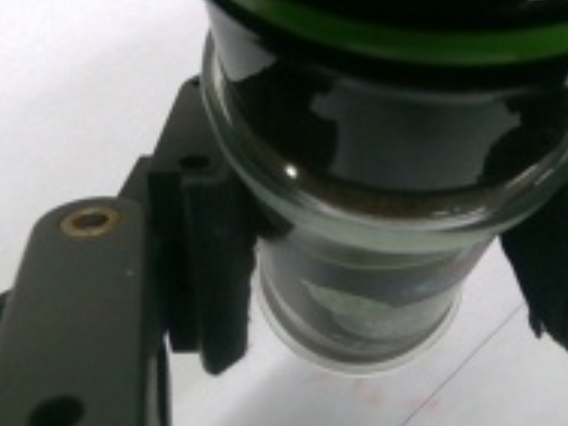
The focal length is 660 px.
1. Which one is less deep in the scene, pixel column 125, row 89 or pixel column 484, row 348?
Pixel column 484, row 348
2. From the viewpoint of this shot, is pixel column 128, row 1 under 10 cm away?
No
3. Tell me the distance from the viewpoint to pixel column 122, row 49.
About 23.5 cm
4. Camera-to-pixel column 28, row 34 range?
About 23.7 cm
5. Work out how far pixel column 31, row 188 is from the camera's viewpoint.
About 21.0 cm
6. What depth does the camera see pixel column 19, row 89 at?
About 22.6 cm
